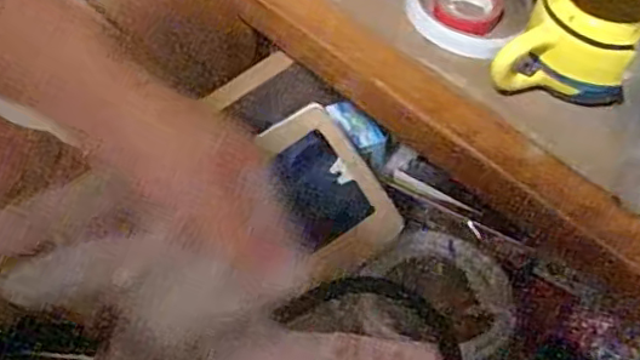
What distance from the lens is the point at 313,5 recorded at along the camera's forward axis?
1.497 ft

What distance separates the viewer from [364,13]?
452 mm

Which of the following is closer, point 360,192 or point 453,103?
point 453,103

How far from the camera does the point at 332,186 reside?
0.477 metres

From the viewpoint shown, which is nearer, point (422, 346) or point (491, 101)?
point (491, 101)

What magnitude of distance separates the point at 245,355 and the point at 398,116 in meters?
0.195

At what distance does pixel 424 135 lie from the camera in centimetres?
40.7

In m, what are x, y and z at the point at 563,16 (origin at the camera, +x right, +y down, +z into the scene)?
(0.132, -0.089, 0.365)

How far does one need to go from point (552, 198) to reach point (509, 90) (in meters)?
0.071

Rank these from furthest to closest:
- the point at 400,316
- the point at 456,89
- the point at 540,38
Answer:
1. the point at 400,316
2. the point at 456,89
3. the point at 540,38

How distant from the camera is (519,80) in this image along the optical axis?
1.302ft

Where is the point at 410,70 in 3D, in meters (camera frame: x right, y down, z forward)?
(0.057, -0.068, 0.422)

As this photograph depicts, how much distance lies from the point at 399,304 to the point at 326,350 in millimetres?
58

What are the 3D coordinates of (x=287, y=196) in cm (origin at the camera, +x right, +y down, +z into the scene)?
(-2.3, 1.2, 47.8)

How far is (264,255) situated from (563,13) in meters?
0.251

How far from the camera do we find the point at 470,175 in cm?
40.1

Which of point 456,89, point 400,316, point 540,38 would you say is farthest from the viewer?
point 400,316

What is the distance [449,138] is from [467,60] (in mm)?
61

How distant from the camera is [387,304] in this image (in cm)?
46.3

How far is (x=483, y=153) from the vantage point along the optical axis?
0.390 meters

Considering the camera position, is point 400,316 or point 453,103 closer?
point 453,103

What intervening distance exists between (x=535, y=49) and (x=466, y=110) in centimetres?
5.3

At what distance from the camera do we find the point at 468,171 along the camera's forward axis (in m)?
0.399
